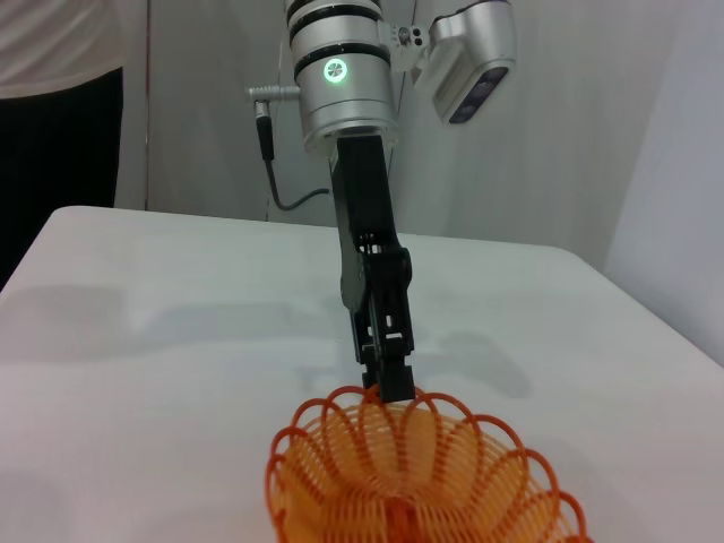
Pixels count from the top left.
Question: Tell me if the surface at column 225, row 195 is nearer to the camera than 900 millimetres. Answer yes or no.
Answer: No.

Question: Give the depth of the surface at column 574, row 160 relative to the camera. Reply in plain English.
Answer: The distance between the lens and the surface at column 574, row 160 is 93.6 centimetres.

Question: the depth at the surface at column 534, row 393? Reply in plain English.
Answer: The surface at column 534, row 393 sits 52.1 centimetres from the camera.

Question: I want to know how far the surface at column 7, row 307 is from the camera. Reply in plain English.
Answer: Looking through the camera, the surface at column 7, row 307 is about 49.6 centimetres away.

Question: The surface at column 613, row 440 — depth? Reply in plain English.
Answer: The distance from the camera to the surface at column 613, row 440 is 48.1 centimetres.

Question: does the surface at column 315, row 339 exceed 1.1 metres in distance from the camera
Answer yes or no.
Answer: No.

